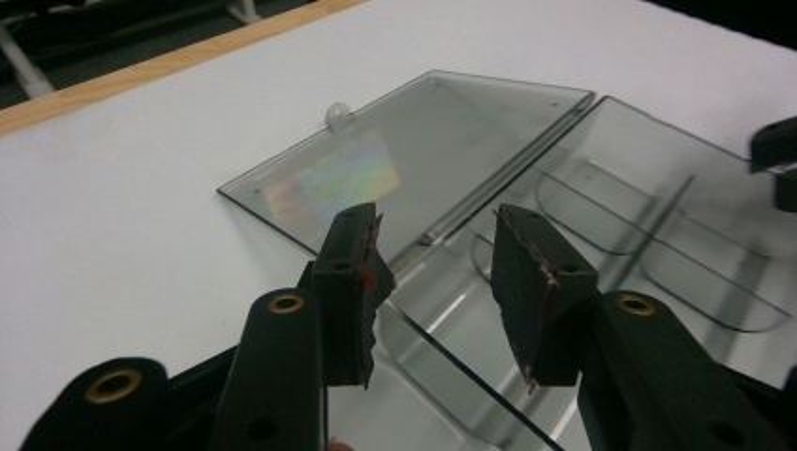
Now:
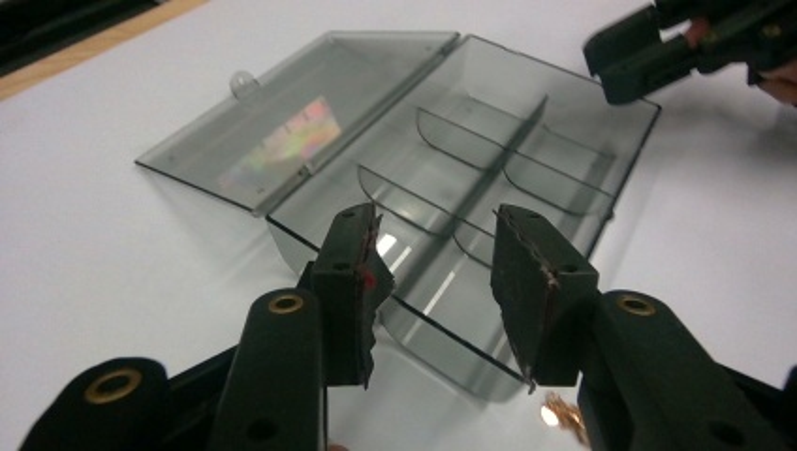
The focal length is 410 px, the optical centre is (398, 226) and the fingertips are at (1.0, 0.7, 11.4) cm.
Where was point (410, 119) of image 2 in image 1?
[532, 184]
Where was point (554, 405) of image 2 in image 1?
out of view
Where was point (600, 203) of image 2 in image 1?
[762, 318]
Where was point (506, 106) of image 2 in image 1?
[631, 178]
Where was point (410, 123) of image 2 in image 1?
[530, 187]
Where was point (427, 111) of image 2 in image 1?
[548, 175]
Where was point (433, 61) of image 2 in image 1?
[563, 121]
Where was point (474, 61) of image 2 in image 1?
[604, 124]
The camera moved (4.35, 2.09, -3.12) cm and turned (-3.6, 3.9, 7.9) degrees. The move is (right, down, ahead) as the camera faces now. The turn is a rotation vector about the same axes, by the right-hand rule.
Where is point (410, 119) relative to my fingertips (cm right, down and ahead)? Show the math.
In image 1: (532, 184)
Lens distortion: small
With the camera's turn undone = (532, 184) rotated by (3.6, -3.9, -7.9) degrees = (494, 143)
Parallax in x = 494 − 410 = 84 px
Pixels from centre = 494 − 398 = 96 px
Depth = (focal length × move right − pixels from centre × move ahead) / parallax = (410 × 4.35 − 96 × (-3.12)) / 84 = (1783.5 − (-299.52)) / 84 = 2083.02 / 84 = 24.8 cm
Right of the camera = (x − centre x) × depth / focal length = (410 − 398) × 24.8 / 410 = 0.7 cm
Down from the camera = (y − centre y) × depth / focal length = (119 − 226) × 24.8 / 410 = -6.5 cm
Offset = (right, down, depth) − fingertips = (0.7, -6.5, 24.8) − (1.0, 0.7, 11.4) = (-0.3, -7.2, 13.4) cm
Between the fingers? no
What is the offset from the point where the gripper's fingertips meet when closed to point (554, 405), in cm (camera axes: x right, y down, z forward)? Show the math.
In image 1: out of view, so can't triangulate
Depth by eye ≈ 17.4 cm
Right of the camera = (x − centre x) × depth / focal length = (554 − 398) × 17.4 / 410 = 6.6 cm
Down from the camera = (y − centre y) × depth / focal length = (405 − 226) × 17.4 / 410 = 7.6 cm
Offset = (right, down, depth) − fingertips = (6.6, 7.6, 17.4) − (1.0, 0.7, 11.4) = (5.6, 6.9, 6.0) cm
Between the fingers? no
